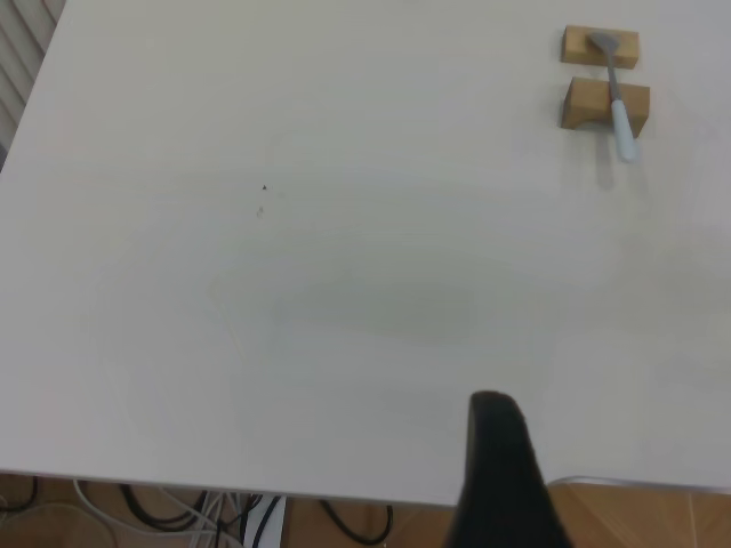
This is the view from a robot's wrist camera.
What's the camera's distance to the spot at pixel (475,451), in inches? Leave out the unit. 4.0
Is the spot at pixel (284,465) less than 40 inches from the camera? yes
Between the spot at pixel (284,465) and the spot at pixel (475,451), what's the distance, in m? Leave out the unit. 0.392
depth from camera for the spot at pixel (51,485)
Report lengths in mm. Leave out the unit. 1599
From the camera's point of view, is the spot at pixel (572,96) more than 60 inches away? no
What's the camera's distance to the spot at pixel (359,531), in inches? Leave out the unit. 60.4
